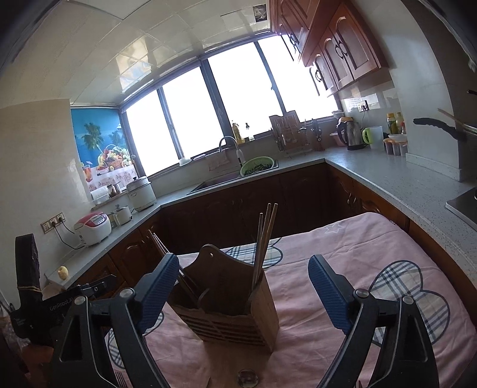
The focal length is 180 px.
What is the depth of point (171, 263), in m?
0.105
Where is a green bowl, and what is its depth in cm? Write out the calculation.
Position in the image: (254, 162)
Edges: (240, 170), (273, 159)
Size in pixels = √((273 - 240)² + (170 - 159)²) = 35 px
Actual size ≈ 31.1 cm
Distance = focal length × actual size / size in pixels = 180 × 31.1 / 35 = 159.9 cm
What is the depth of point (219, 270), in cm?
24.7
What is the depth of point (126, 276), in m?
0.972
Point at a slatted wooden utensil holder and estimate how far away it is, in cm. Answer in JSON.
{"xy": [227, 303], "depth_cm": 23.6}
